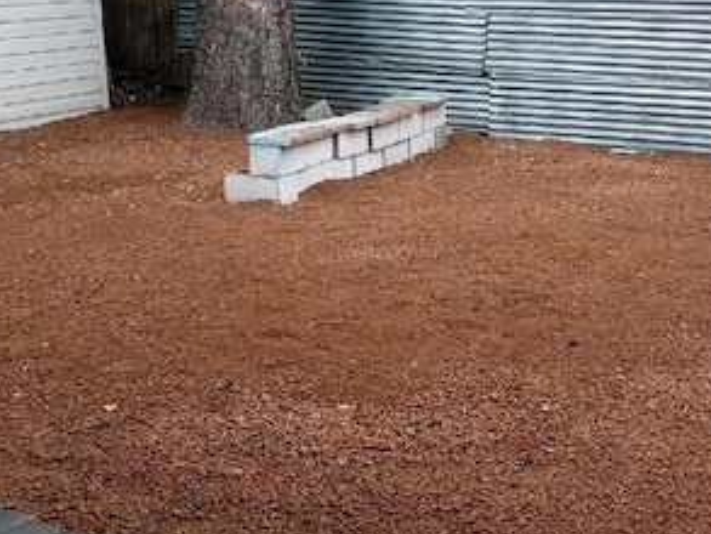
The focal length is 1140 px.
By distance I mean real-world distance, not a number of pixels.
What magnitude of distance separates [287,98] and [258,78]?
334 millimetres

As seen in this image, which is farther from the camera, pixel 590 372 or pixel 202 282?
pixel 202 282

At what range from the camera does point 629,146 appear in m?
9.30

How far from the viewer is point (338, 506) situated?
3.50m

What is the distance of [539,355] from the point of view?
4737mm

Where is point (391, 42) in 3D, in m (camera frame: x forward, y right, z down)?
(10.45, 0.34, -2.09)

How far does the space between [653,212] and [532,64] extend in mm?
2850

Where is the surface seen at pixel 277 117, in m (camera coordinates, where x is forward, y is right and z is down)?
(10.31, -0.70, -1.36)

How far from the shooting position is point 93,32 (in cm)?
1153

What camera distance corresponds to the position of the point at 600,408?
418 centimetres

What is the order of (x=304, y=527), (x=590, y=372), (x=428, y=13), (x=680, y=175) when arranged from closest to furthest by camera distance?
(x=304, y=527) → (x=590, y=372) → (x=680, y=175) → (x=428, y=13)

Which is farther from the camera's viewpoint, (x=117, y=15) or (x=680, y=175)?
(x=117, y=15)

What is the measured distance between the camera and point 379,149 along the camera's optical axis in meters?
8.60

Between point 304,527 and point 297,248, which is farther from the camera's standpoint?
point 297,248

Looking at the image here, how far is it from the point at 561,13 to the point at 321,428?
20.3 feet

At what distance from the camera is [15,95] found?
35.6 feet

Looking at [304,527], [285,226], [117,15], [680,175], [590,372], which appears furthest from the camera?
[117,15]

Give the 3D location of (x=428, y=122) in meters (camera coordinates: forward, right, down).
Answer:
(9.36, 0.60, -1.20)

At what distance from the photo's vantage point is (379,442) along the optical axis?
394 cm

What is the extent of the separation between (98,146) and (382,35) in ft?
9.05

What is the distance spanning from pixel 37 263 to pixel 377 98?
5.01 metres

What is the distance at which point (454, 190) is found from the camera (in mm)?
7927

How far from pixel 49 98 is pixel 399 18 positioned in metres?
3.53
